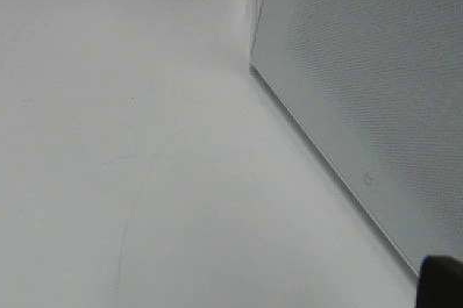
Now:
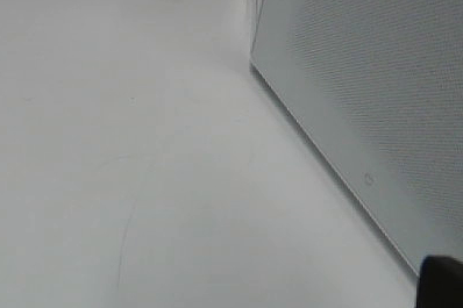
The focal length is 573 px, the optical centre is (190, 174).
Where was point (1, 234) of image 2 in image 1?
[1, 234]
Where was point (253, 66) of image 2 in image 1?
[252, 67]
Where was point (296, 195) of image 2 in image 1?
[296, 196]
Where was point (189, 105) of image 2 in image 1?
[189, 105]
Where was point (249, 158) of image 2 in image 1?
[249, 158]
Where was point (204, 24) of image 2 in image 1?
[204, 25]
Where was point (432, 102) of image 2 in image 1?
[432, 103]
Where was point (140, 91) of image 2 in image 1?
[140, 91]
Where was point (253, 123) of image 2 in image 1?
[253, 124]
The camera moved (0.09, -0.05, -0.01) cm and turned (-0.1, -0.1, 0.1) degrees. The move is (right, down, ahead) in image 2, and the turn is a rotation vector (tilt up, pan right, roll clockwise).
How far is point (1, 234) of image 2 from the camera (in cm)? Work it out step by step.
In image 1: (1, 234)
Lens distortion: small
Corrected for the turn = (1, 234) rotated by (0.1, 0.1, -0.1) degrees = (2, 233)
Shift in x = 2 - 1 = 1 px, too small to triangulate
Depth by eye ≈ 42.4 cm
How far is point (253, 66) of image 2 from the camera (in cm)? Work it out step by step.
In image 1: (252, 67)
Lens distortion: small
Corrected for the turn = (252, 67) rotated by (0.1, 0.1, -0.1) degrees = (253, 66)
Shift in x = 253 - 253 = 0 px, too small to triangulate
Depth by eye ≈ 56.7 cm
